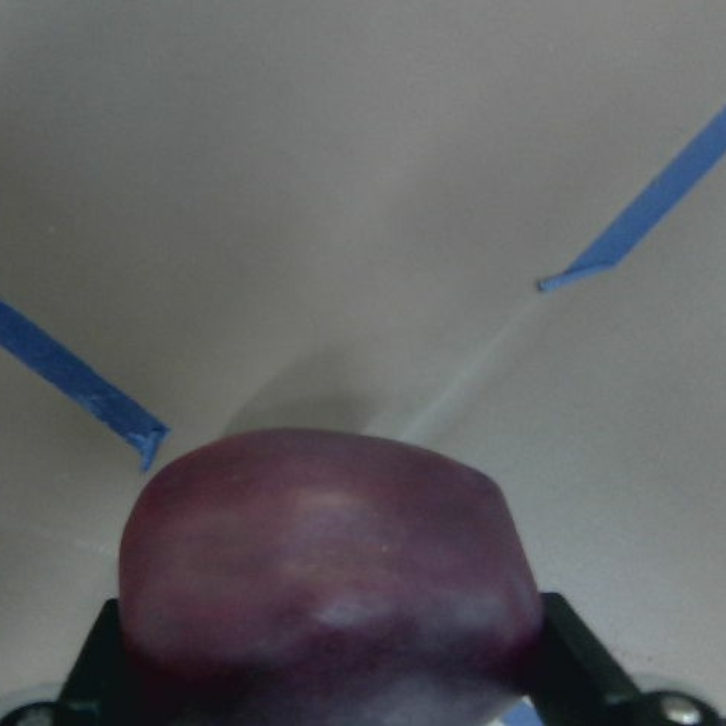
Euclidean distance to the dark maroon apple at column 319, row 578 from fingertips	1.3 inches
